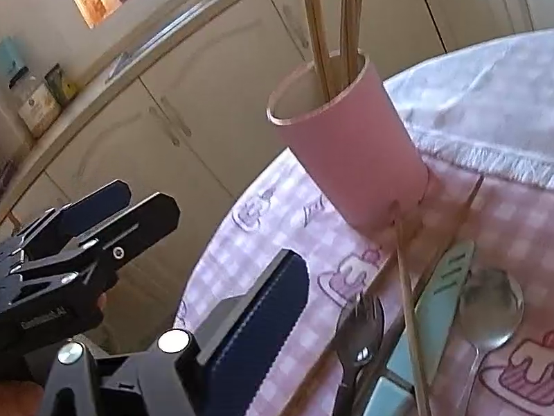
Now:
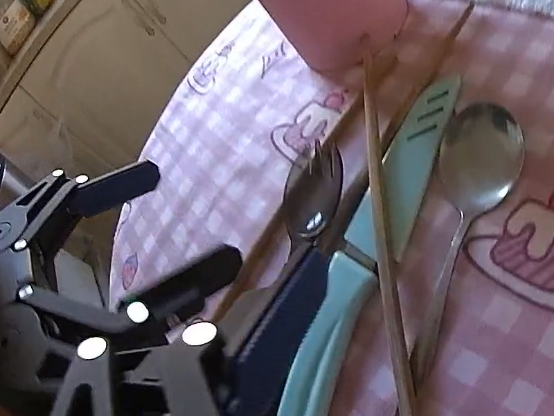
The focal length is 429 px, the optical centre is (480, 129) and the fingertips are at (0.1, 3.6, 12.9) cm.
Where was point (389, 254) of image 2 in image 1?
[422, 378]
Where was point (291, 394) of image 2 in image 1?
out of view
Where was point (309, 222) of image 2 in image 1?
[358, 355]
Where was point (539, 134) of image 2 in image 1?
[535, 288]
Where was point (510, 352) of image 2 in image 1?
out of view
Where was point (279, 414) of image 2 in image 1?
out of view
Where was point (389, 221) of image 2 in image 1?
[421, 354]
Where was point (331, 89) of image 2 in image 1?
[367, 245]
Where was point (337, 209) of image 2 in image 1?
[380, 345]
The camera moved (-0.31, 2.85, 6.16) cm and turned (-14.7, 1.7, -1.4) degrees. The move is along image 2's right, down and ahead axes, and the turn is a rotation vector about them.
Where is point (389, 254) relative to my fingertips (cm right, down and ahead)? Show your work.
Match in image 1: (422, 378)
Lens distortion: too large to triangulate
Estimated depth ~ 16.6 cm
Right of the camera ~ -3.7 cm
Down from the camera ~ 5.1 cm
From the fingertips = (right, down, depth) - fingertips = (-3.7, 5.1, 16.6) - (0.1, 3.6, 12.9) = (-3.8, 1.5, 3.7) cm
Between the fingers? no
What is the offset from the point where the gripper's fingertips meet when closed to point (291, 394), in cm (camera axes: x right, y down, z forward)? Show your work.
Match in image 1: out of view, so can't triangulate
Estimated depth ~ 13.9 cm
Right of the camera ~ -7.8 cm
Down from the camera ~ 10.9 cm
From the fingertips = (right, down, depth) - fingertips = (-7.8, 10.9, 13.9) - (0.1, 3.6, 12.9) = (-7.9, 7.3, 1.0) cm
Between the fingers? no
